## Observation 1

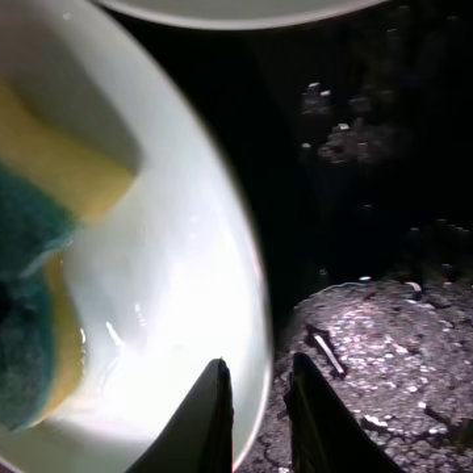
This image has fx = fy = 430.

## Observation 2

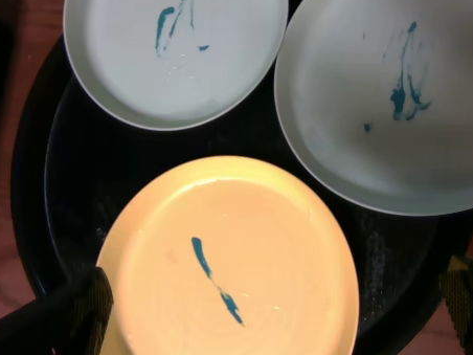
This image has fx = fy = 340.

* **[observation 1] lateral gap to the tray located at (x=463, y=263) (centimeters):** right 4.9
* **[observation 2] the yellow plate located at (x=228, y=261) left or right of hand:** left
